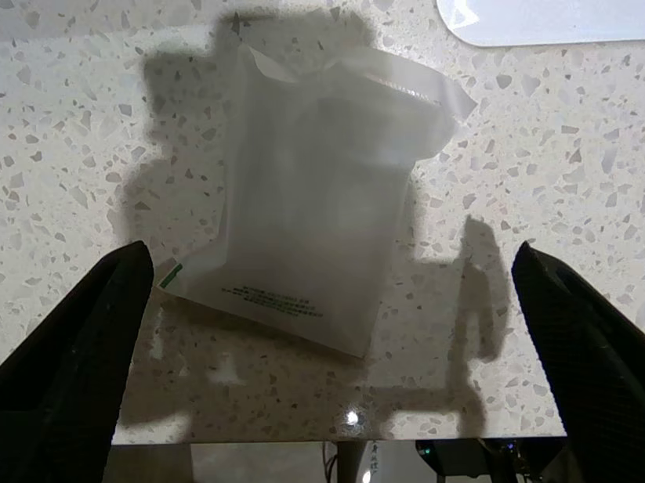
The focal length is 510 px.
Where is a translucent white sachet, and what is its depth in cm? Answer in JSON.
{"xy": [315, 211], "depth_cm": 13.8}
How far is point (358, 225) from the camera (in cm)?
14.2
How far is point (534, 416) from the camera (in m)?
0.18
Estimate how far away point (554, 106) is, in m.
0.15
